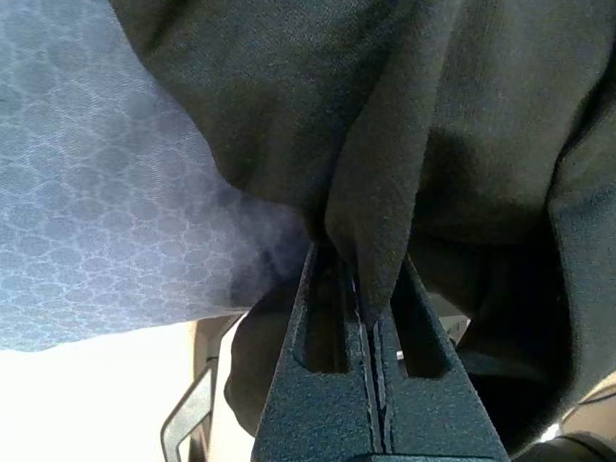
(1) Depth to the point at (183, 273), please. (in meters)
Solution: 0.132 m
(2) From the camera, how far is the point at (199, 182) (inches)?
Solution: 4.5 in
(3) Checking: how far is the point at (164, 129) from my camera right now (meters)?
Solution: 0.103 m
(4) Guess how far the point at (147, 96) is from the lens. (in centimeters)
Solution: 9.6 cm
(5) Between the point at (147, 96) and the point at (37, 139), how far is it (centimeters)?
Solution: 2.4 cm
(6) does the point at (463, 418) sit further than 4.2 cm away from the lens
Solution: yes
